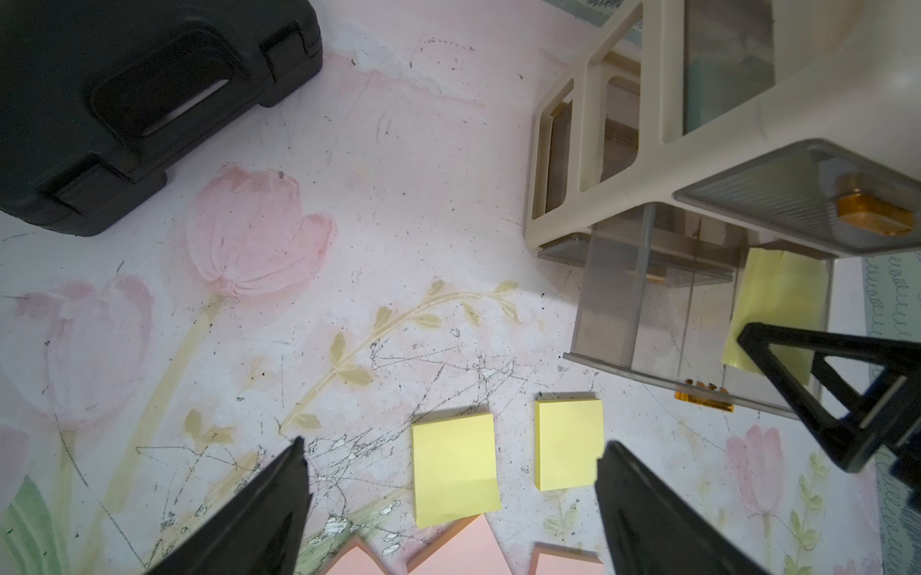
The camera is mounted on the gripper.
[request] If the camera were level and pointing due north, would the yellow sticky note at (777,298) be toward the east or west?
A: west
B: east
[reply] B
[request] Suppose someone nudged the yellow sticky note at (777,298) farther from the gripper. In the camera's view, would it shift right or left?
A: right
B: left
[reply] A
